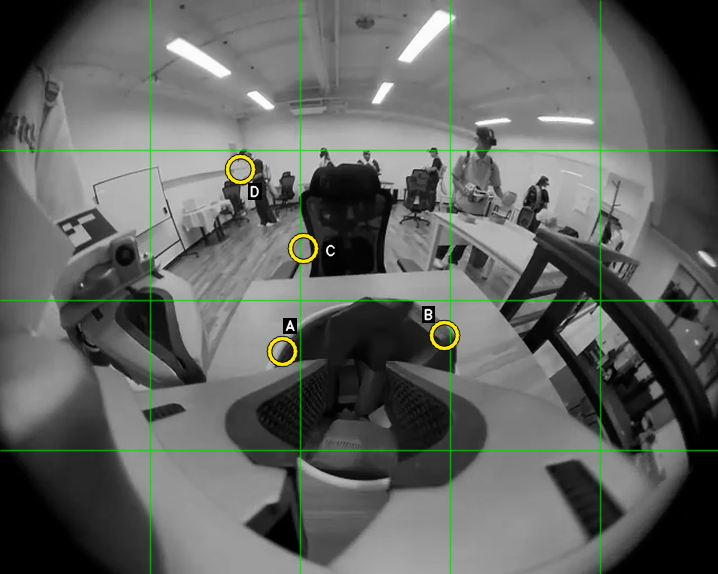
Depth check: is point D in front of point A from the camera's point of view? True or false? False
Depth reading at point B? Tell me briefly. Depth: 13.7 cm.
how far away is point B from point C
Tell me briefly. Just about 267.6 cm.
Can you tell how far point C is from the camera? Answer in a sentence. Point C sits about 259.4 cm away.
